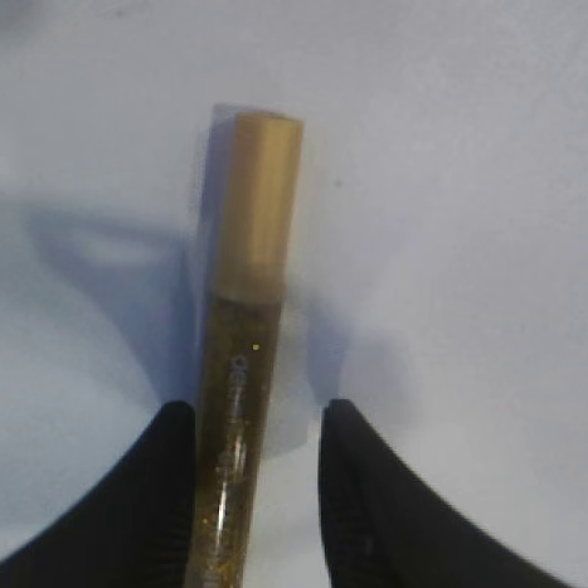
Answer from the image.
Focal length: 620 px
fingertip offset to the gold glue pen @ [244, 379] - left by 0.3 cm; up by 1.8 cm; forward by 0.2 cm
